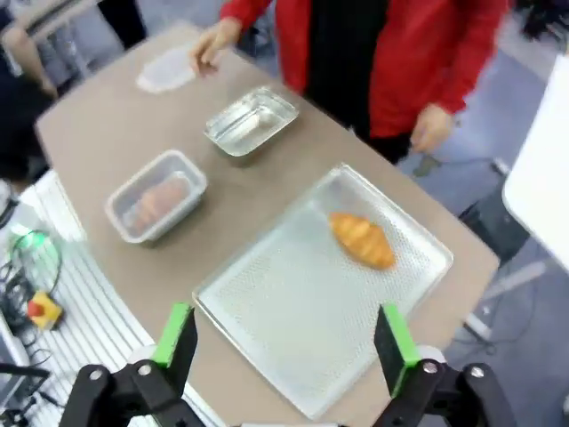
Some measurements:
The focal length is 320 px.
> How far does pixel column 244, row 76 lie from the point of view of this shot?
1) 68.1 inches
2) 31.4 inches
2
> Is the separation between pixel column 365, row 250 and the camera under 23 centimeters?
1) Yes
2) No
2
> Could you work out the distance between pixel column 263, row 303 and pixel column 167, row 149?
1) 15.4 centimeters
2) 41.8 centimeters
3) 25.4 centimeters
2
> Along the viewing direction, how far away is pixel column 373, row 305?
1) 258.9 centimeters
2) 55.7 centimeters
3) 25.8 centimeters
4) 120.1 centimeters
2
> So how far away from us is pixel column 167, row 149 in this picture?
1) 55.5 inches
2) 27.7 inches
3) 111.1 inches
2
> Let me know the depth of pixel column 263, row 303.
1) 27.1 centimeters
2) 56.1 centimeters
2
